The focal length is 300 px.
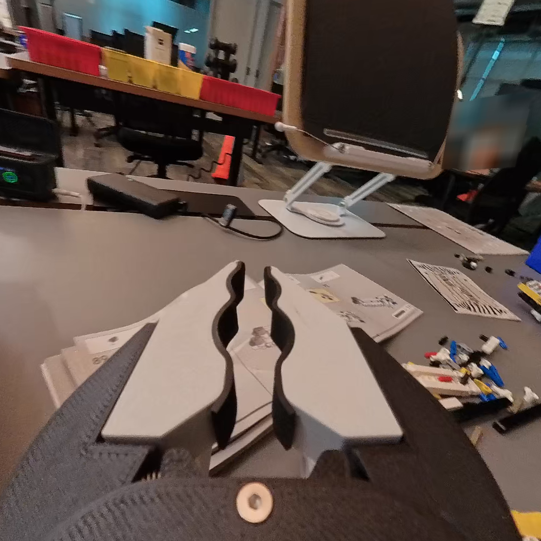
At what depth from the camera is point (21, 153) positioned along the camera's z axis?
365 millimetres

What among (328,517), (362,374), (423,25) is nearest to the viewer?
(328,517)

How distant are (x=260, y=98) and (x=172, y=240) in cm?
154.2

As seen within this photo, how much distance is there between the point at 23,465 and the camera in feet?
0.181

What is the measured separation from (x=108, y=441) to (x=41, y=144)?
19.10 inches

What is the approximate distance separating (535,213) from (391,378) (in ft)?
18.176

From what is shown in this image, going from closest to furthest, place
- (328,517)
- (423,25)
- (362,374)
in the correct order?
(328,517) < (362,374) < (423,25)

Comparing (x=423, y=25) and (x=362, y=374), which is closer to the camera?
(x=362, y=374)

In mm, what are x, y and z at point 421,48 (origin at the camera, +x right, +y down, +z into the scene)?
(223, -326, 493)

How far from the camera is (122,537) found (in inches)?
1.63

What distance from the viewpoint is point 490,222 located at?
2549 millimetres

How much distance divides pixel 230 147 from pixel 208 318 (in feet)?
10.918

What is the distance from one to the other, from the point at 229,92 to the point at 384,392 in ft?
5.875

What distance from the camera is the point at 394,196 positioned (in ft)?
14.694

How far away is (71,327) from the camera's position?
0.739 feet

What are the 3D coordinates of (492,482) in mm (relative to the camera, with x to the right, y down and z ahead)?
(42, 40, 55)

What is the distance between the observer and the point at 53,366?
191mm

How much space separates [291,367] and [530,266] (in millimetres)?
803

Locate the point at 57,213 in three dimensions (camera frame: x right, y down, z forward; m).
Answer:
(-0.268, -0.068, 0.376)

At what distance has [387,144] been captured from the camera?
1.567 feet

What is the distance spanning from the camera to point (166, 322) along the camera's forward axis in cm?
9.4

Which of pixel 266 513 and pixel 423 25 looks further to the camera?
pixel 423 25
